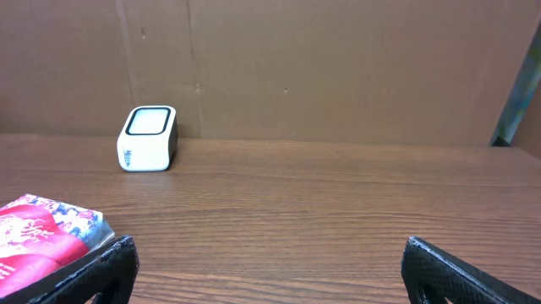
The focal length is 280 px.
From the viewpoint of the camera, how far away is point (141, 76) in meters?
0.595

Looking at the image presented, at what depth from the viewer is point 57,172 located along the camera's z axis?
0.494m

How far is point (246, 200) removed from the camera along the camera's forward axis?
42.8 cm

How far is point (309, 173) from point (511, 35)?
1.574 ft

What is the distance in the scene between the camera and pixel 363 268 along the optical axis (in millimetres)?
311

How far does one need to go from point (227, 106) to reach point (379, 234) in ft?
1.334

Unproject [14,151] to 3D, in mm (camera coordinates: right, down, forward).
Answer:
(-531, 1, 569)

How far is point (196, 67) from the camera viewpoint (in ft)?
1.912

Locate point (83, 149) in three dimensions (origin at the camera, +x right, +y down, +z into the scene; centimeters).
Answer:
(-39.6, -0.2, 58.3)

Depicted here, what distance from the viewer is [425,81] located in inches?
22.64

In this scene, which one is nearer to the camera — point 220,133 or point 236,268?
point 236,268

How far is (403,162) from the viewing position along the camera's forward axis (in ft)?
1.819

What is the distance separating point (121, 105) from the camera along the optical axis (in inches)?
24.63

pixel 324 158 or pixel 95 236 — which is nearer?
pixel 95 236

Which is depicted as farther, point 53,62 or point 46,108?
point 46,108

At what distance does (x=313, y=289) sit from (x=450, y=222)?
0.240 metres

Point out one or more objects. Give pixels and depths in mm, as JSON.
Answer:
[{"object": "red packet", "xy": [42, 232], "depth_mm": 272}, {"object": "brown cardboard wall", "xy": [338, 67], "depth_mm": 571}, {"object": "small white scanner", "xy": [148, 137], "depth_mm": 487}]

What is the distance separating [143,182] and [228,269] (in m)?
0.247
